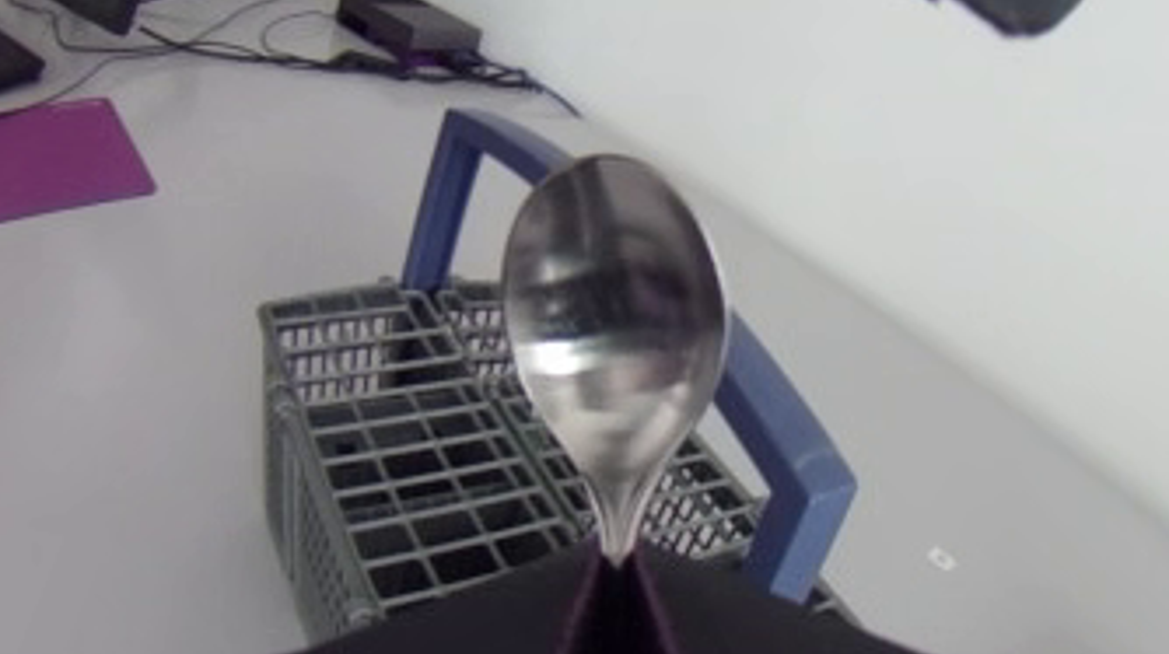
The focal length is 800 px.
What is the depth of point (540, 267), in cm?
9.5
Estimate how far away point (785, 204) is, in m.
0.837
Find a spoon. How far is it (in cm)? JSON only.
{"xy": [614, 299], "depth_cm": 9.3}
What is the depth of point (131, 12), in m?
0.692
